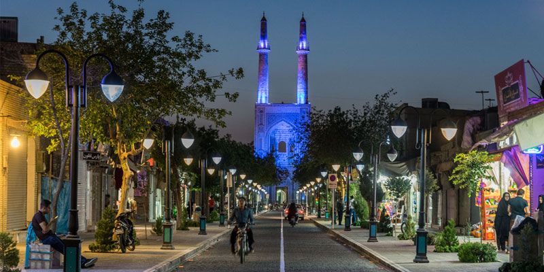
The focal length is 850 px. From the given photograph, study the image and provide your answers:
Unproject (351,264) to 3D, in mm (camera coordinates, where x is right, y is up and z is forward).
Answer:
(2034, -3309, 21703)

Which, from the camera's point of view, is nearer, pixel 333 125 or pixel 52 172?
pixel 52 172

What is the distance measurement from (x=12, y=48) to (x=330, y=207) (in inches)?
1615

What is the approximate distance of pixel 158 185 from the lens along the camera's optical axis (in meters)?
57.8

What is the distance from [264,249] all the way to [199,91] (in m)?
6.13

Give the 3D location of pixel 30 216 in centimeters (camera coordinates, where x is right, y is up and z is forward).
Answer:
(-864, -289, 3028)

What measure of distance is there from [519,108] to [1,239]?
17069mm

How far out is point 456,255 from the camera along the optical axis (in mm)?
23312

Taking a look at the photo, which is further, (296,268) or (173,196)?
(173,196)

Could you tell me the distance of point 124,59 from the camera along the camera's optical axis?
2455 centimetres

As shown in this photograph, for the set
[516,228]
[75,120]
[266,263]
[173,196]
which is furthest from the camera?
[173,196]

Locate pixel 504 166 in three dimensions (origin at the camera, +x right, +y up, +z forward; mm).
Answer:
(7607, -988, 27609)

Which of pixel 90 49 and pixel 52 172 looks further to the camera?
pixel 52 172

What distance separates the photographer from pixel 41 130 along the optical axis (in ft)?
80.9

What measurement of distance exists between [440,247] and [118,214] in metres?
9.49

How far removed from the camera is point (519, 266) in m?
14.8

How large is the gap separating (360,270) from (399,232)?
20.2 metres

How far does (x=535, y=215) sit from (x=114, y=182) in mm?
32804

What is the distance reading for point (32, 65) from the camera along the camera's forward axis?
31.9m

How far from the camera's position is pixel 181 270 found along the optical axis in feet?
65.9

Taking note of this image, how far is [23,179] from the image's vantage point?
97.6 feet

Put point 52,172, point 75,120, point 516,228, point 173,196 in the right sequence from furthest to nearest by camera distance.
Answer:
point 173,196
point 52,172
point 516,228
point 75,120

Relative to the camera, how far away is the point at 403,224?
33438 mm
